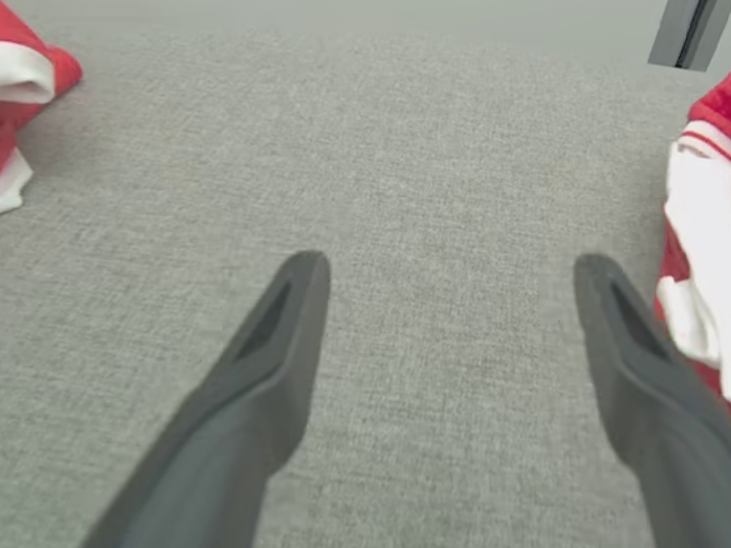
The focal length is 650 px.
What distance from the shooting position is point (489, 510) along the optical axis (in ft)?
0.516

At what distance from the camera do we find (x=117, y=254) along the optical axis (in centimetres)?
22.0

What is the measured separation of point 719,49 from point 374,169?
1.732 ft

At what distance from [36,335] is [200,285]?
0.045 meters

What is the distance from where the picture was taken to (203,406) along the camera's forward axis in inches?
3.18

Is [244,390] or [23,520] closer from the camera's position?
[244,390]

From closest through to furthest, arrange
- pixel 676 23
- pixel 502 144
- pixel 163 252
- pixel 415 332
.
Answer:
pixel 415 332
pixel 163 252
pixel 502 144
pixel 676 23

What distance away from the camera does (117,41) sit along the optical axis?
0.341 meters

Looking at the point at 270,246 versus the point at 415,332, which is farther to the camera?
the point at 270,246

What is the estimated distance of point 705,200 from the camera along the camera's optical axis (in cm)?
18.9

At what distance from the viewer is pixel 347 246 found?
0.221 m

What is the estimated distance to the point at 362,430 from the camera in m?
0.173

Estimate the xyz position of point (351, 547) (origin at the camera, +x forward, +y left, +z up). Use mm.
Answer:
(154, 3, -62)

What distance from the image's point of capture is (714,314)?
0.160 meters

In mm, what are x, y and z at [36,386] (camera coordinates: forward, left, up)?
(186, 85, -29)

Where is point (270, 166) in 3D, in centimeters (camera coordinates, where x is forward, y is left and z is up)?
(25.4, 3.6, 4.1)

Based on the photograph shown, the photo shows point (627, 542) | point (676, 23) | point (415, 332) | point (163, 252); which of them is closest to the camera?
point (627, 542)

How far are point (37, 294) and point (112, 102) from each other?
11.5 centimetres

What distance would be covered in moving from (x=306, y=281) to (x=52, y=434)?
0.110 m

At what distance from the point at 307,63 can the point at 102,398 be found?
0.656 ft

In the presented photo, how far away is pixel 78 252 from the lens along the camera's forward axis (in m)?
0.222

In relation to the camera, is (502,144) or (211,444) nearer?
(211,444)

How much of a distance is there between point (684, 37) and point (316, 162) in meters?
0.518
